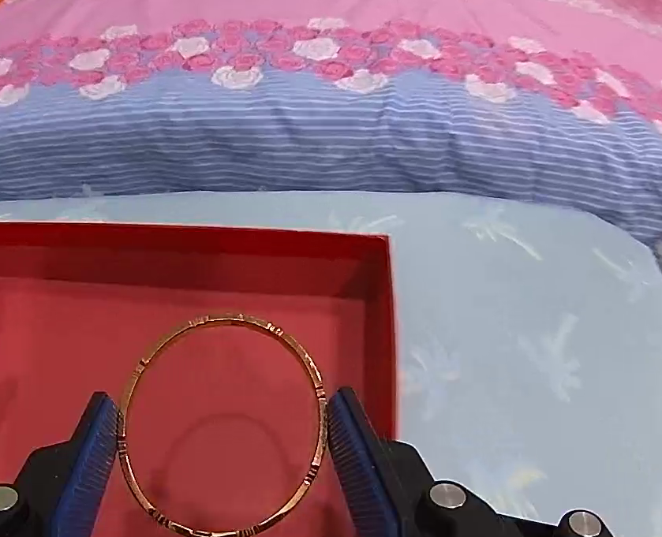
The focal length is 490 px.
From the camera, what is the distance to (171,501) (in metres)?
0.186

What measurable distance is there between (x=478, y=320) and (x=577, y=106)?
0.228 meters

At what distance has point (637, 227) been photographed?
0.343m

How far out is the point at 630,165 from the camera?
32.5 cm

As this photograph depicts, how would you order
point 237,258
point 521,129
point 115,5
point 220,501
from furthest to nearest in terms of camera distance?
point 115,5
point 521,129
point 237,258
point 220,501

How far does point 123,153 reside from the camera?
0.329 m

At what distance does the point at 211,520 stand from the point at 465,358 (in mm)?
143

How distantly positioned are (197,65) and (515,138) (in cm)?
24.6

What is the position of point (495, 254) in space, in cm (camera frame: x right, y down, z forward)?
(10.1, -0.9, 28.5)

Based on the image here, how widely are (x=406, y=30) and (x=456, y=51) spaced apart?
0.053 m

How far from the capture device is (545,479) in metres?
0.200

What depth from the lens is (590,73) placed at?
0.394 meters

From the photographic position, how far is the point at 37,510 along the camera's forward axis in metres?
0.065

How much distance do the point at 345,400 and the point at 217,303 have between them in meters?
0.154

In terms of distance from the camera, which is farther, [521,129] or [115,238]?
[521,129]

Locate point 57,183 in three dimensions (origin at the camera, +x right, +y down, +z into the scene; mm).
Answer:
(-213, -70, 340)

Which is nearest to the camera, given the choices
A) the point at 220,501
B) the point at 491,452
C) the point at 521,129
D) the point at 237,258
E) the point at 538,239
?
the point at 220,501

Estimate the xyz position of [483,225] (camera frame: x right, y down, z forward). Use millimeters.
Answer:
(97, -27, 299)

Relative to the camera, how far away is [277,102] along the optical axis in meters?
0.320

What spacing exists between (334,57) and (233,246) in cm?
21.4

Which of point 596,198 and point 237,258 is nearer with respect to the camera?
point 237,258

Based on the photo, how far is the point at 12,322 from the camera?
0.769 ft

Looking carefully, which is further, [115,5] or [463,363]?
[115,5]
